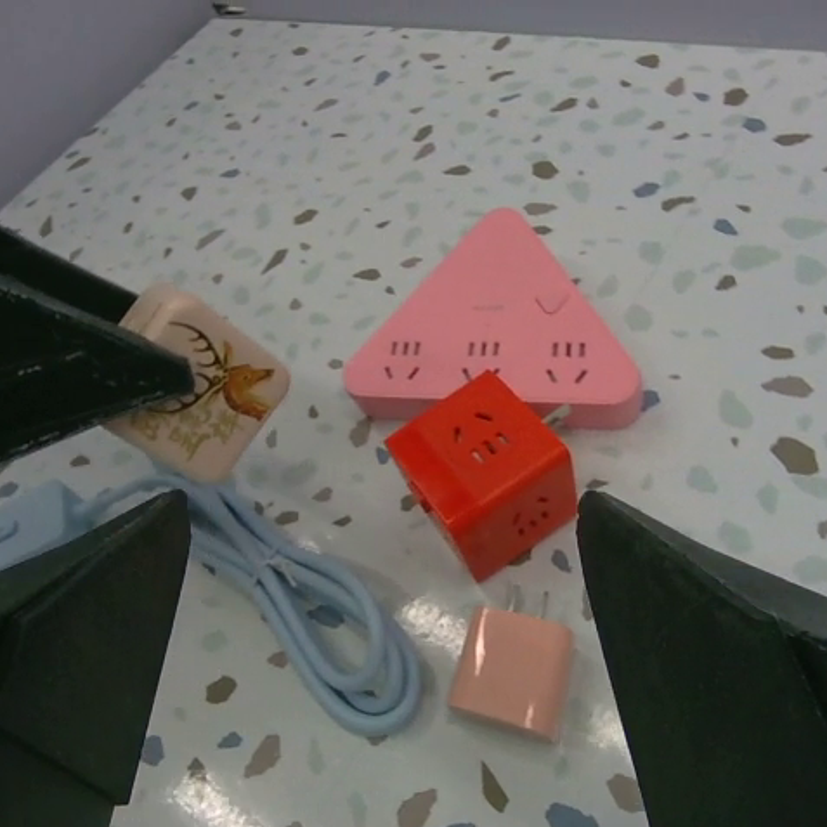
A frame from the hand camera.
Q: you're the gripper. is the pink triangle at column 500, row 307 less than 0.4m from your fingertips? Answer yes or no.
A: yes
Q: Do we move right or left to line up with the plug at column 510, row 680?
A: right
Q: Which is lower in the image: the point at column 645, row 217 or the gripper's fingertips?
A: the gripper's fingertips
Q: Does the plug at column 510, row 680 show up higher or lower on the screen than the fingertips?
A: lower
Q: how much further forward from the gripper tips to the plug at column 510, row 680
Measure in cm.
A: 1.1cm
